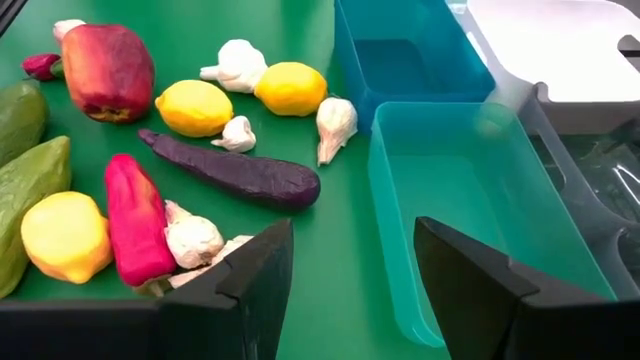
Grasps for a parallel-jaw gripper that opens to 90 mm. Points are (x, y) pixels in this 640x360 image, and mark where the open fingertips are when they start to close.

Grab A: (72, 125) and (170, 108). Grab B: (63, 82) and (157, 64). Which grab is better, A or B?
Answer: B

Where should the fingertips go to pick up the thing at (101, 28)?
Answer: [[58, 90], [161, 58]]

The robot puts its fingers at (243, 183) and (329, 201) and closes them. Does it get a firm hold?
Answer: No

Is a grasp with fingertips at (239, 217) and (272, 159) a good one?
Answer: Yes

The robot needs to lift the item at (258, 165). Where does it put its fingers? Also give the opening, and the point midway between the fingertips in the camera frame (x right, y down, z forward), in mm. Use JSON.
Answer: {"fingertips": [[195, 202], [228, 149]], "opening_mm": 60, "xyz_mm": [-95, -5, 287]}

